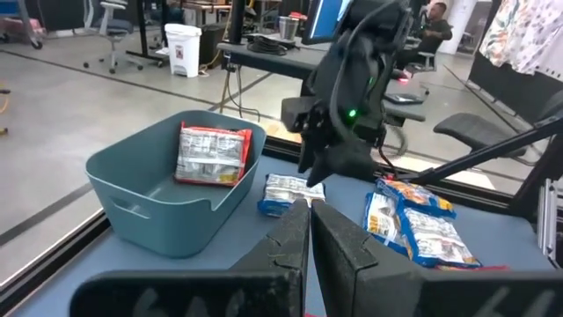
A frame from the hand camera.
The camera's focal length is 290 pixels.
Q: lateral offset of the grey-blue bin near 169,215 from the end effector's fingertips. Report lengths in cm. A rough figure will do. Say it as you would aloud.

left fifteen centimetres

Euclidean distance, fingertips → the blue Maruchan packet near 286,188 in cm? A rough figure will do. Say it as you would aloud.

forty-three centimetres

how far in front of the tool tip is the grey-blue bin, along the approach
Report lengths in cm. A rough figure will do. Say it as you would aloud.

twenty-one centimetres

What vertical offset, in the gripper frame, lies between the grey-blue bin and the gripper's approach axis in cm? A rough figure will do. Say it as you would aloud.

down twelve centimetres

